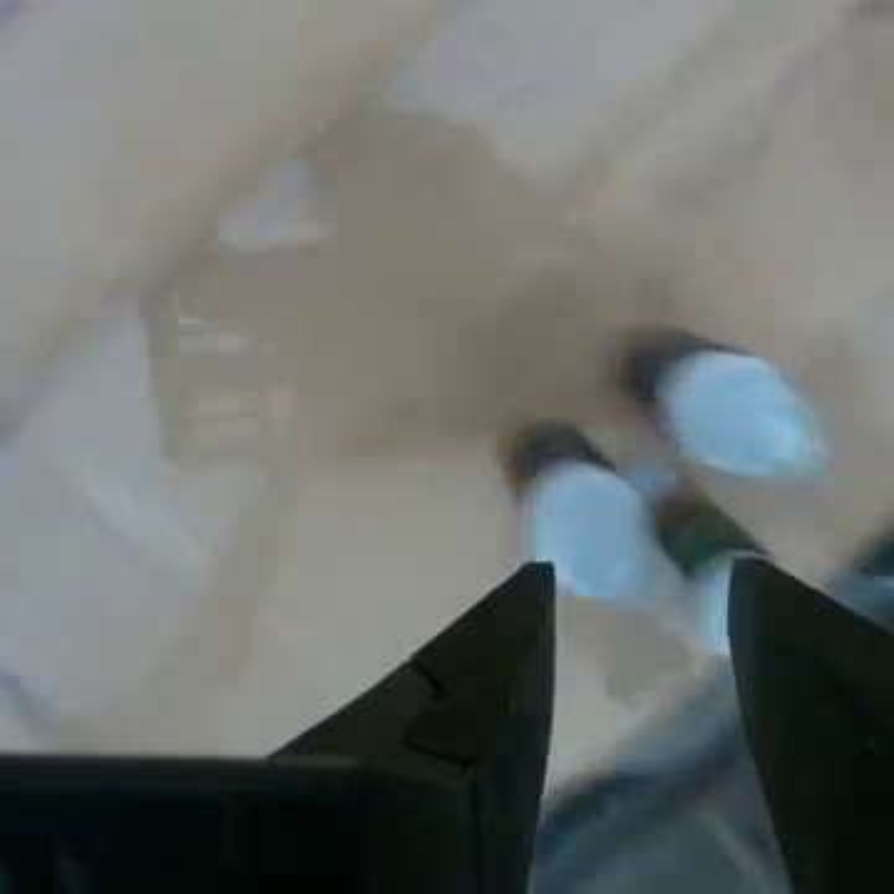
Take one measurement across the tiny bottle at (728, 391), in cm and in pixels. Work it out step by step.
Real size ≈ 2.0 cm
Edges: (702, 465), (743, 350)
Size in the image = √((743 − 702)² + (465 − 350)²) = 122 px
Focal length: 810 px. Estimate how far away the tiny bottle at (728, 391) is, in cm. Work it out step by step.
Depth = focal length × real size ÷ size in the image = 810 × 2.0 ÷ 122 = 13.3 cm
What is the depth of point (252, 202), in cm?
13.5
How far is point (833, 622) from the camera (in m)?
0.082
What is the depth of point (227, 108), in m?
0.130
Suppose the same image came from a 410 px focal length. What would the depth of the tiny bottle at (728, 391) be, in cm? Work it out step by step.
Depth = focal length × real size ÷ size in the image = 410 × 2.0 ÷ 122 = 6.7 cm
